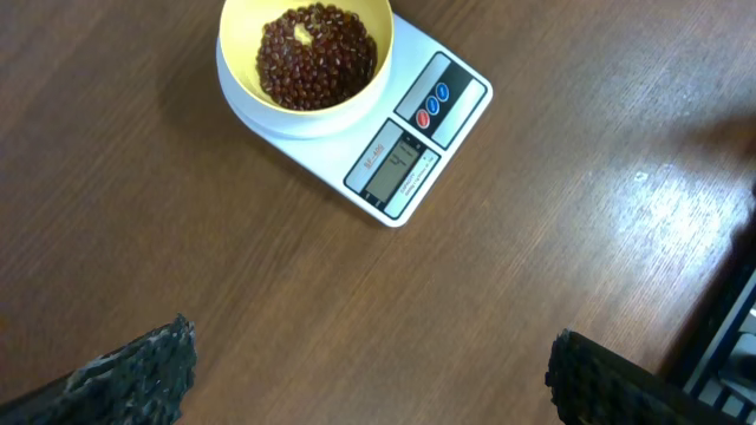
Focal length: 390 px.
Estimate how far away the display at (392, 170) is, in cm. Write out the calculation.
Physical size ≈ 5.1 cm
Edge pixels: (374, 196), (410, 146)
Apparent size = √((410 - 374)² + (196 - 146)²) = 62 px
Distance = focal length · physical size / apparent size = 390 · 5.1 / 62 = 32.1 cm
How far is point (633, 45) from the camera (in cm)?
35.3
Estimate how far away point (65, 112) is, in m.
0.342
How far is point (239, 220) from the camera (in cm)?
33.3
